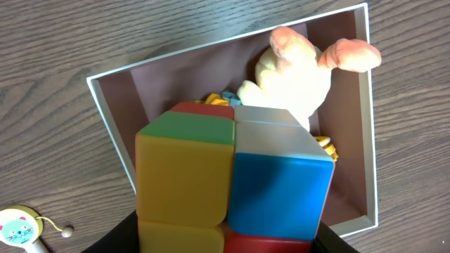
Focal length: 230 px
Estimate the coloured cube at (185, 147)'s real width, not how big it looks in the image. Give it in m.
about 0.025 metres

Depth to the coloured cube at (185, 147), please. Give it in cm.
about 5.7 centimetres

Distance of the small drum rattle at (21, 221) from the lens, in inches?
about 10.2 inches

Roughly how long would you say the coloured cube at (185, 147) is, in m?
about 0.035 metres

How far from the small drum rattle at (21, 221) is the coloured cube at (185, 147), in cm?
about 31.9 centimetres

